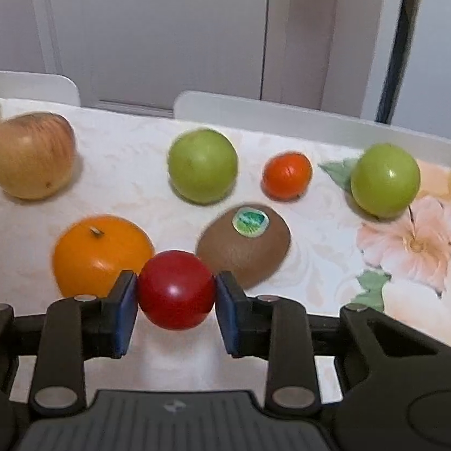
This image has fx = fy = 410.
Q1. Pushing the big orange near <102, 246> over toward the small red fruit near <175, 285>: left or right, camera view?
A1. Right.

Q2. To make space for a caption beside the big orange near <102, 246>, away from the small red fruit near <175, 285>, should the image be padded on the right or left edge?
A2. Left.

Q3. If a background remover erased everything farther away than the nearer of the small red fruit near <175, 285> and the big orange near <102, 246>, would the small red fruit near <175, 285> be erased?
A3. No.

